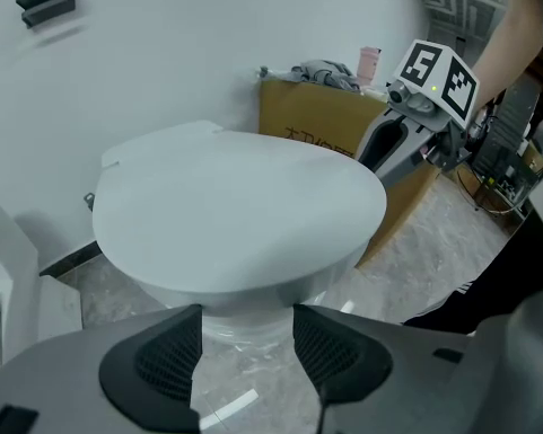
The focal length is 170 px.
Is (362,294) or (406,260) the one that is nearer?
(362,294)

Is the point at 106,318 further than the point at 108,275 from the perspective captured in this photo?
No

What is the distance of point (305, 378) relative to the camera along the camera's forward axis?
43.2cm

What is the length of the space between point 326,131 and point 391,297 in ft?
2.564

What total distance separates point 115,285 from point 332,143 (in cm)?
111.0

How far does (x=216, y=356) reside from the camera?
0.450m

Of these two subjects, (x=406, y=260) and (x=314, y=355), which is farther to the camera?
(x=406, y=260)

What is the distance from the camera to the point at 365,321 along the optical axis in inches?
2.32

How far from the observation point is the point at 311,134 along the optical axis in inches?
26.70

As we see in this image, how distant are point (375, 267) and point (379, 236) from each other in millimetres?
246

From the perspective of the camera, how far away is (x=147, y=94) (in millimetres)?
456

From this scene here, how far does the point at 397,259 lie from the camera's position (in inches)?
32.84

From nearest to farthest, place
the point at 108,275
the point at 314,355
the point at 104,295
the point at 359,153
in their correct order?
the point at 314,355 < the point at 359,153 < the point at 104,295 < the point at 108,275

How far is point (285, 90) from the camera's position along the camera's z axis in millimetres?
662

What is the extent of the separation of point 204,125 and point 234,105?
291 mm

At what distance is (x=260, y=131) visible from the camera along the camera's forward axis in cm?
90.5

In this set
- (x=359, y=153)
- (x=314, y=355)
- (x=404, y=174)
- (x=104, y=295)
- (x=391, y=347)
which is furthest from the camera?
(x=104, y=295)

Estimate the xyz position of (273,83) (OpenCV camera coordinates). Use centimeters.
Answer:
(2.5, -61.7, 68.4)

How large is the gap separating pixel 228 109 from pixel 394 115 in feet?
2.456

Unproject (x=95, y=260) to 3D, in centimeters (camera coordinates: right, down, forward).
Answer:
(-91.1, 22.4, 59.8)

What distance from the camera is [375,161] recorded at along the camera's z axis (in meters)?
0.236

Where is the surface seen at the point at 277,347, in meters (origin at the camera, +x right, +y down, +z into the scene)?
(0.030, 0.454, 0.502)

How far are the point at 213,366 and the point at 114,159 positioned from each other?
0.722 meters
